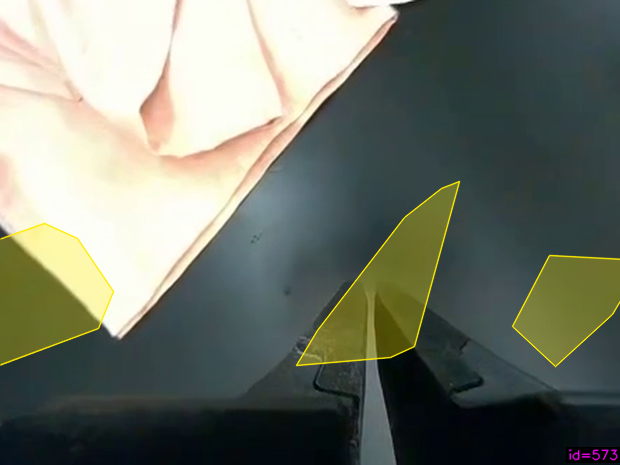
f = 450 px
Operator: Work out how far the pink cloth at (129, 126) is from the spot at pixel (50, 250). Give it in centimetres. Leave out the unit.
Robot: 9.1
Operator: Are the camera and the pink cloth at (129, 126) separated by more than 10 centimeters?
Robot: Yes
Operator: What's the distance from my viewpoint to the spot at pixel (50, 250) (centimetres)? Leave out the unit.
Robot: 25.7
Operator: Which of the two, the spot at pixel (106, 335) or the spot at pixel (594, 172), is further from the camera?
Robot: spot at pixel (106, 335)
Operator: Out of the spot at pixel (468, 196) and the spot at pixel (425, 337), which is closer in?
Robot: spot at pixel (425, 337)
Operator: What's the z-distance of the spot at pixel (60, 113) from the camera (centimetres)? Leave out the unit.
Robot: 25.1
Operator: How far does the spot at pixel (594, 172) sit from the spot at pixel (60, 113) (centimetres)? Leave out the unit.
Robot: 28.5
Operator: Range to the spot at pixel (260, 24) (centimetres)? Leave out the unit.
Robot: 23.7
